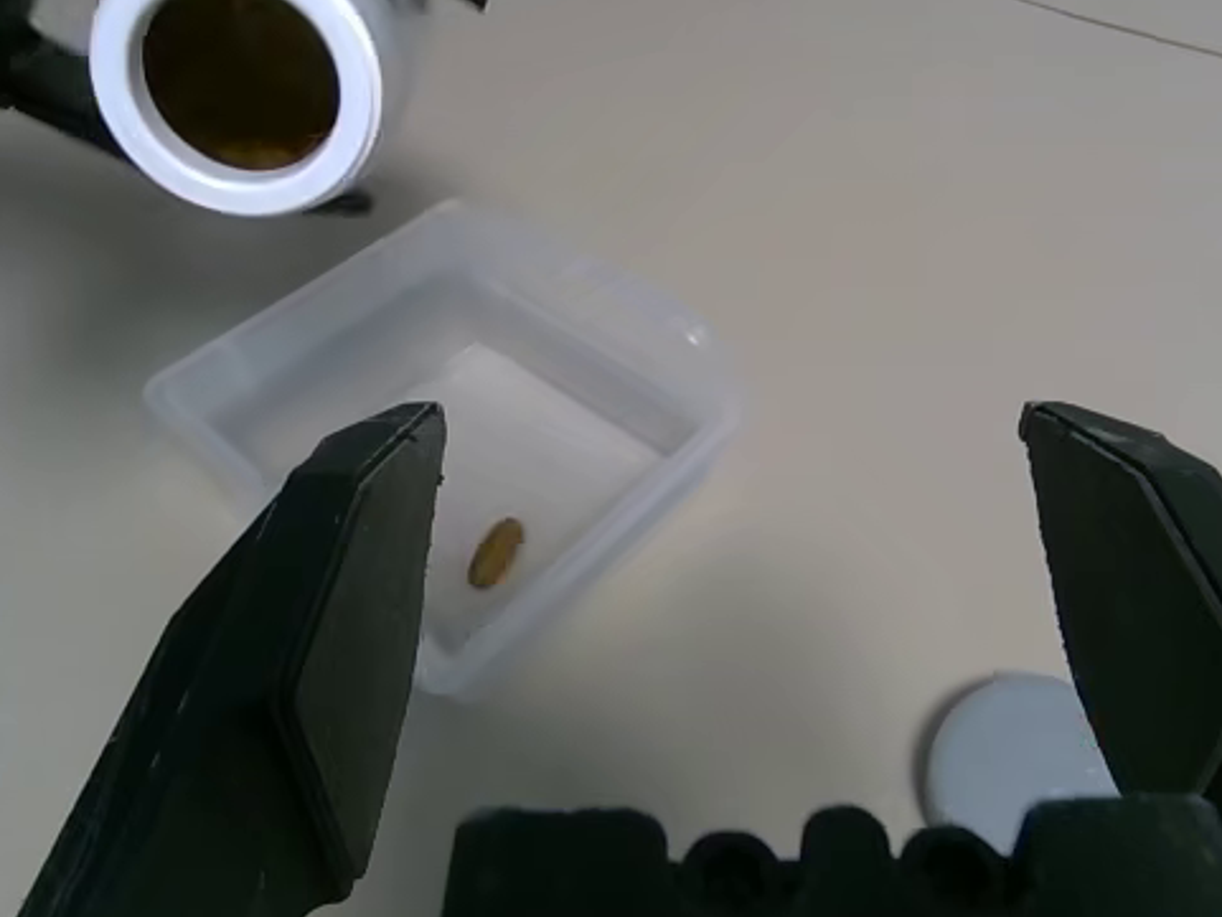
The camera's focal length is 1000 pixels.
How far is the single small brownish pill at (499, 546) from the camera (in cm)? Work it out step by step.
True size ≈ 1.9 cm
Opposite edges: (478, 589), (514, 518)
Apparent size = sqrt((514 - 478)^2 + (589 - 518)^2) = 80 px
Distance from the camera = focal length * true size / apparent size = 1000 * 1.9 / 80 = 23.8 cm
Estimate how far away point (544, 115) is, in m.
0.392
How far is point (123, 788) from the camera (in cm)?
6.9
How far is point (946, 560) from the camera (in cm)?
23.8
